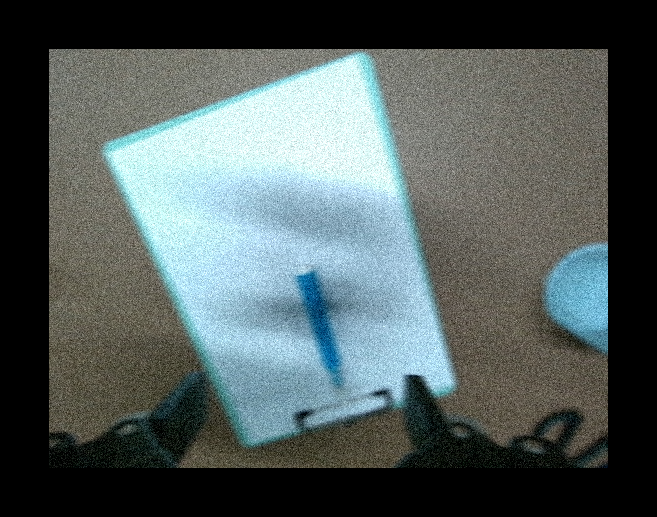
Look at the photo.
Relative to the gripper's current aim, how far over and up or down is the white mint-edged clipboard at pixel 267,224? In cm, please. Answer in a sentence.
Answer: Relative to where the gripper currently aims, the white mint-edged clipboard at pixel 267,224 lies 4.1 centimeters left and 7.6 centimeters up.
